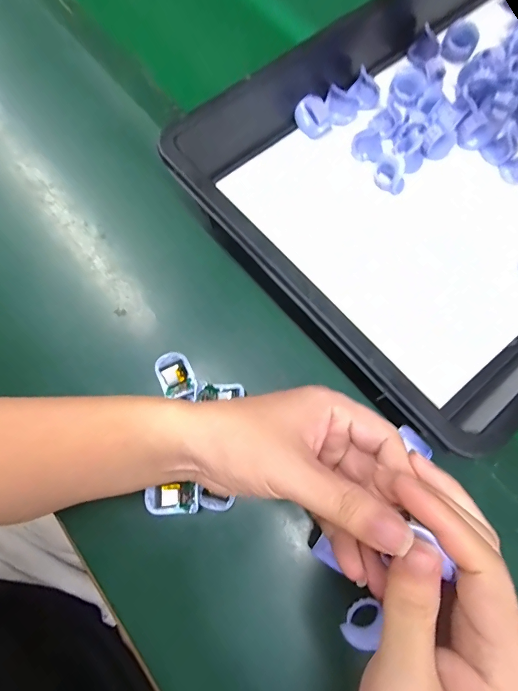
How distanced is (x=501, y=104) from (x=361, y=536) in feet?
1.46

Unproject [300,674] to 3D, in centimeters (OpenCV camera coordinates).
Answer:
(3.5, 27.9, 32.0)

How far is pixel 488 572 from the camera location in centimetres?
16.2

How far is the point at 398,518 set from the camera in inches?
7.07

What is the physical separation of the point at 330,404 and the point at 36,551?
1.297ft

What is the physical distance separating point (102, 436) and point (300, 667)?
0.880 ft

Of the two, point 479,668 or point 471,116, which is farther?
point 471,116

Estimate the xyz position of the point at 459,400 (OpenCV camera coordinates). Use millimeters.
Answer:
(170, 46, 321)

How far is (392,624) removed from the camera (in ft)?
0.56

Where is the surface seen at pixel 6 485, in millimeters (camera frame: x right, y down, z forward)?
(-173, 96, 258)

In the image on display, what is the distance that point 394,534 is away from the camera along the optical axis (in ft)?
0.58

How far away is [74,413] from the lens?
263 mm

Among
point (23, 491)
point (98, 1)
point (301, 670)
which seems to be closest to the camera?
point (23, 491)

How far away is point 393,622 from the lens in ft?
0.56

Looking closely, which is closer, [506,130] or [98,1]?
[506,130]

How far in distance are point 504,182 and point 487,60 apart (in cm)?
14.6

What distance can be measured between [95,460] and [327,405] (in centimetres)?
15.8

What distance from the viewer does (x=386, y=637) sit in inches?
6.79

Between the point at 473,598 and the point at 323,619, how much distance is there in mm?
230

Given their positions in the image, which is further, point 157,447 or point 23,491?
point 23,491

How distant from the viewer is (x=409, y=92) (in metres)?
0.41

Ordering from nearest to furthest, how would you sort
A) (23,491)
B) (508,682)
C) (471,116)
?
(508,682) < (23,491) < (471,116)

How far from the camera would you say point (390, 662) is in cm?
16.7
